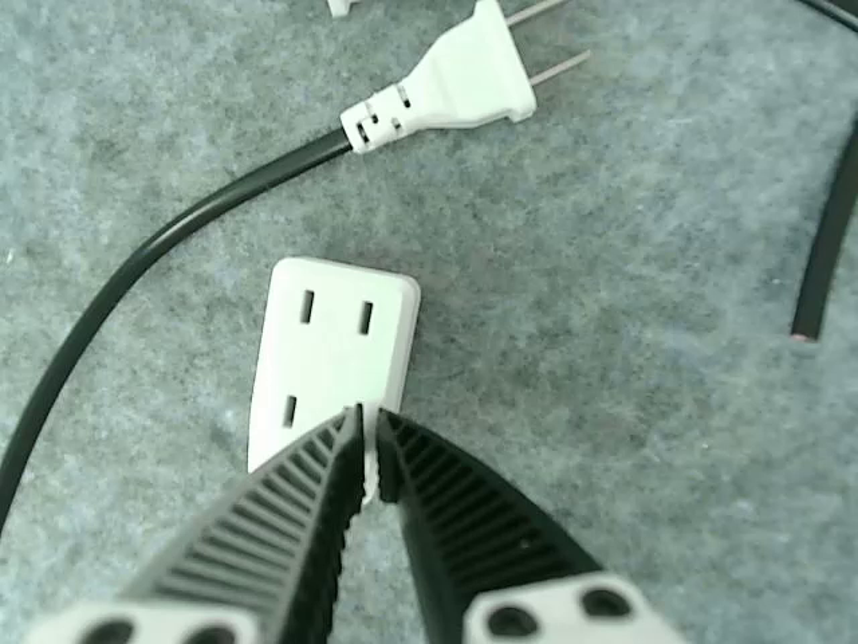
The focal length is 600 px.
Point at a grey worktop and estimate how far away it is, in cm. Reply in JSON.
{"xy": [644, 269], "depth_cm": 13.4}
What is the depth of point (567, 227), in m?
0.135
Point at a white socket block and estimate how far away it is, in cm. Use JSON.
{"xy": [337, 349], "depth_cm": 12.2}
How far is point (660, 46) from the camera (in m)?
0.131
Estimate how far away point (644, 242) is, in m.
0.133
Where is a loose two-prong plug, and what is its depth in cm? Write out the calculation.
Position in the image: (449, 87)
Endpoints: (433, 45), (496, 120)
Apparent span = √((496 - 433)² + (120 - 45)²) = 98 px
Real span ≈ 2.0 cm
Depth = focal length × real span / apparent span = 600 × 2.0 / 98 = 12.2 cm
